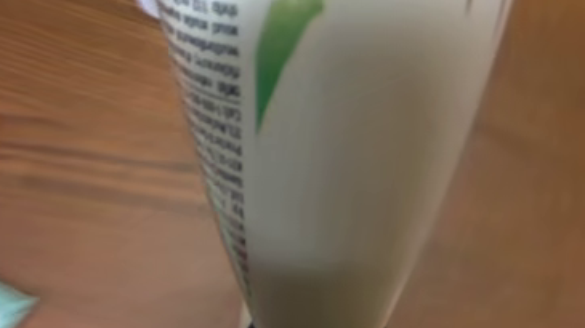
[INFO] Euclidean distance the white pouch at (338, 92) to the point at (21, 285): 0.353 m
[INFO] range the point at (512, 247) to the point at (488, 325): 0.056 m
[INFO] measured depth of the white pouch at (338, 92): 0.053 m
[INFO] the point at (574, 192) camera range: 0.363 m
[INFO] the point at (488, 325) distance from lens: 0.350 m
